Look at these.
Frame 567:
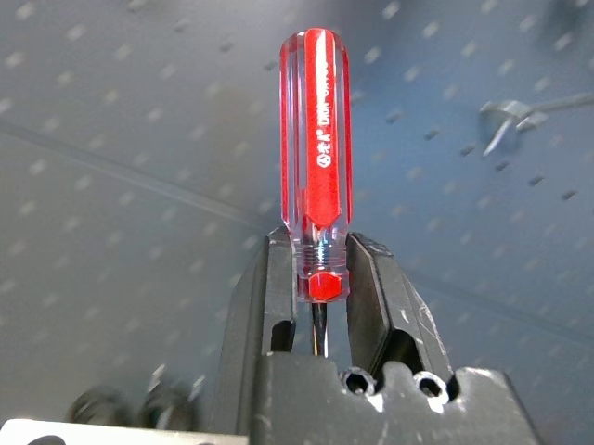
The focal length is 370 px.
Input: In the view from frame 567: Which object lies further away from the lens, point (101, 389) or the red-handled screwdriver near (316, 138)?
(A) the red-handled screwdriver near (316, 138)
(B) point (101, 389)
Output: B
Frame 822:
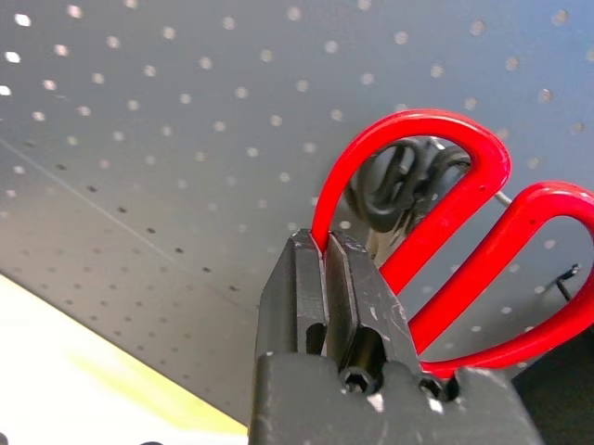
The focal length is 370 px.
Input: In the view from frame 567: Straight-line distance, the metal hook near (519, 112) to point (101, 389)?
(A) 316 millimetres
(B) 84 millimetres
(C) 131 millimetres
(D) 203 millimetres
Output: A
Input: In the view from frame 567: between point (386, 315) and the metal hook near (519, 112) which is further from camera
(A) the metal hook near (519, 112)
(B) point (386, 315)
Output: A
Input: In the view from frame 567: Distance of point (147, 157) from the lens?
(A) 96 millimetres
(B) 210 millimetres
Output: B
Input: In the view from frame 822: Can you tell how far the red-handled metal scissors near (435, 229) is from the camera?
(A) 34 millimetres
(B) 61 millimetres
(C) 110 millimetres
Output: C
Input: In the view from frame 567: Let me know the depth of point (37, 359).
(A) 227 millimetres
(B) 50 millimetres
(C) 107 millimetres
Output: A
